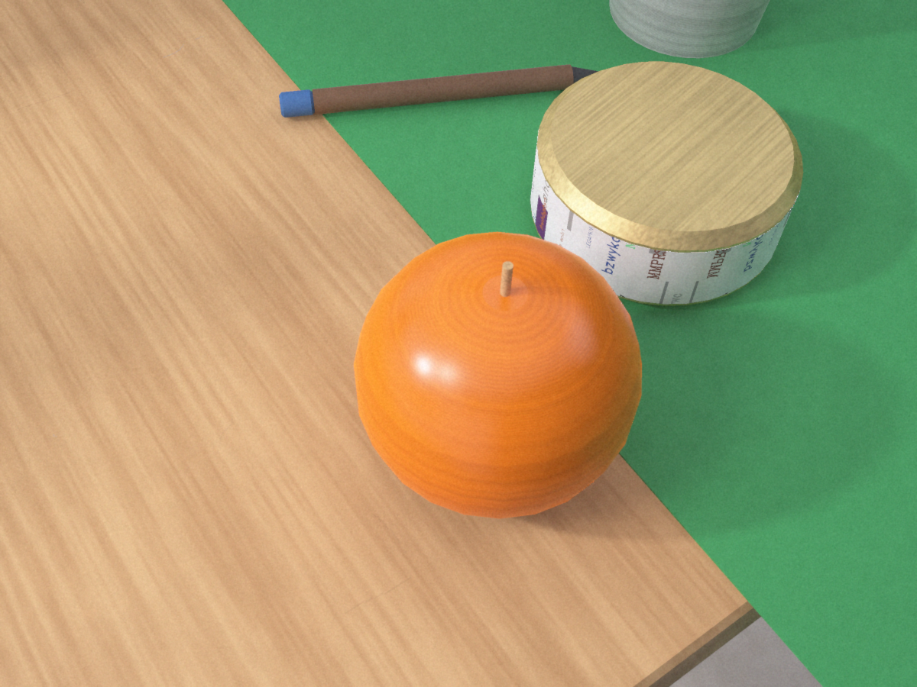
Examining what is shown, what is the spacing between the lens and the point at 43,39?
15.82 inches

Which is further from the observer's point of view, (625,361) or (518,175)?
(518,175)

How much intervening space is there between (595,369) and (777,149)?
0.414 ft

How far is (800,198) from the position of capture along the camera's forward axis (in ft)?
1.18

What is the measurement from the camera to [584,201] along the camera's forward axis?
31.1 centimetres

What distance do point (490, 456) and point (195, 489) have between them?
9.8 cm

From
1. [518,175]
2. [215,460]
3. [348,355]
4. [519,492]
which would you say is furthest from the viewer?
[518,175]

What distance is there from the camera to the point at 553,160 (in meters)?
0.32

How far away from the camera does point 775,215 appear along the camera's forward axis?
0.31m

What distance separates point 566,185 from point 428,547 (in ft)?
0.39

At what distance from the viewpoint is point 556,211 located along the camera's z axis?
0.32 metres

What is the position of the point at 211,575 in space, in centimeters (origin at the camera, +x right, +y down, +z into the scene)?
(-6.7, 6.2, 27.5)

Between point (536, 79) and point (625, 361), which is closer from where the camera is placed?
point (625, 361)

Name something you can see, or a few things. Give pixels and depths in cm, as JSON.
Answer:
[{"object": "can", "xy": [665, 180], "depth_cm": 31.5}]

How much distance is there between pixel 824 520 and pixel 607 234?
10.3 cm

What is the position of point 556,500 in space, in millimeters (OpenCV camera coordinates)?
(25, 39, 256)

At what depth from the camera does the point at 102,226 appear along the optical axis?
0.35 m

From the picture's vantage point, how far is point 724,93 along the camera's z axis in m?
0.34
